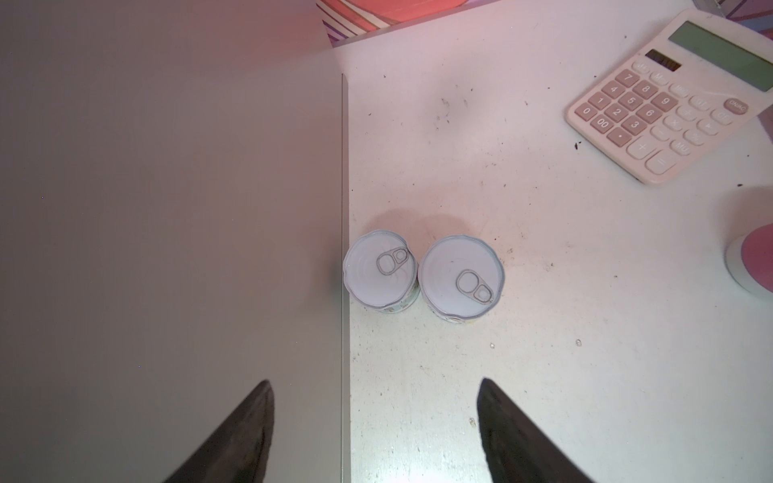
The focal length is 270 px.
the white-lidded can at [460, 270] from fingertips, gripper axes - Right by 8.5 cm, then down by 4.8 cm, then forward by 14.8 cm.
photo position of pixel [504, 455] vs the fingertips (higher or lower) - Lower.
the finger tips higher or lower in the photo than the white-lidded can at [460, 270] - Lower.
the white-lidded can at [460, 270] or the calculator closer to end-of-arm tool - The white-lidded can.
